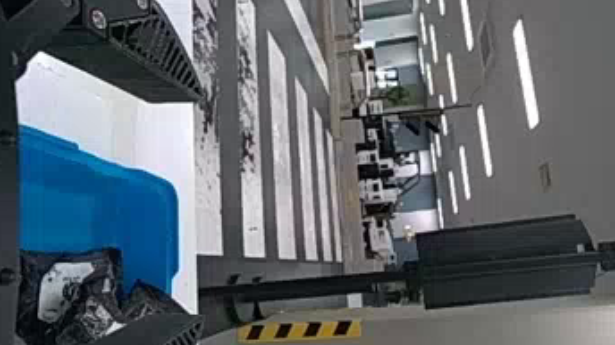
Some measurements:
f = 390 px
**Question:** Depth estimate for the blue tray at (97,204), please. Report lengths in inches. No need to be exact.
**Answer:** 18 inches

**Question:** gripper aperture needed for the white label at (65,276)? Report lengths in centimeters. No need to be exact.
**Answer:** 3 centimeters

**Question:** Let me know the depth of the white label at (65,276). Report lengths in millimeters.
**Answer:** 384 millimeters

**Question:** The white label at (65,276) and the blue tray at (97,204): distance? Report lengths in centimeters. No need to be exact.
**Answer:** 11 centimeters

